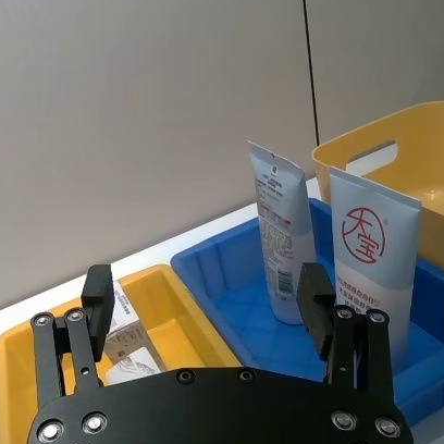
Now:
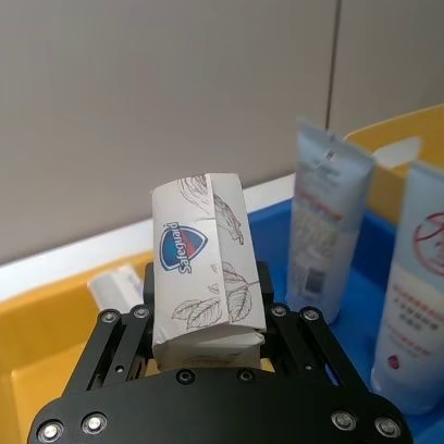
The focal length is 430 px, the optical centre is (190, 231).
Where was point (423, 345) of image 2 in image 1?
hidden
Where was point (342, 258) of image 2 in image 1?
[303, 258]
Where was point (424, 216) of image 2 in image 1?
[346, 212]
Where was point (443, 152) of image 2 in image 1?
[418, 151]
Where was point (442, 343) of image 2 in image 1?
hidden
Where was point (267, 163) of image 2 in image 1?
hidden
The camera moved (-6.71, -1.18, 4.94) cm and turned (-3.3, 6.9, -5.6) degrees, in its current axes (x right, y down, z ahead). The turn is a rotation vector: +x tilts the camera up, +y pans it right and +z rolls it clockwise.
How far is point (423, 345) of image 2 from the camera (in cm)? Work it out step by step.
In image 1: hidden, so can't triangulate
Estimated depth ≈ 27.3 cm
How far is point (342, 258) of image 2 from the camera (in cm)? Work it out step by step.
In image 1: (303, 258)
Lens distortion: small
With the camera's turn undone = (303, 258) rotated by (3.3, -6.9, 5.6) degrees = (247, 241)
Disparity in x = 247 - 342 = -95 px
Pixels from centre = 247 - 190 = 57 px
Depth = (focal length · move right - pixels from centre · move ahead) / disparity = (430 · (-6.71) - 57 · 4.94) / (-95) = (-2885.3 - 281.58) / (-95) = -3166.88 / (-95) = 33.3 cm
